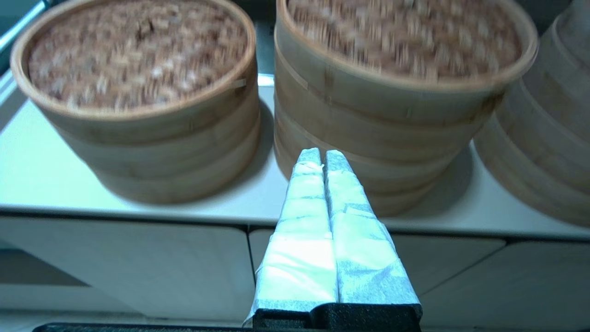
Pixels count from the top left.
Q: I'd like to know which is nearer the camera: the spot at (415,195) or the spot at (289,70).
A: the spot at (289,70)
Q: Determine the additional camera distance of the spot at (96,240) over the spot at (187,20).
A: 11.3 cm
Q: Let me check the distance from the spot at (187,20) to the spot at (289,70).
A: 17.3 cm
Q: What is the distance between the camera and the spot at (513,150)?
A: 41.9 cm
Q: Find the distance between the spot at (547,63) and the camera.
A: 36.1 cm
Q: what is distance between the spot at (415,195) and the spot at (513,150)
A: 16.5 cm
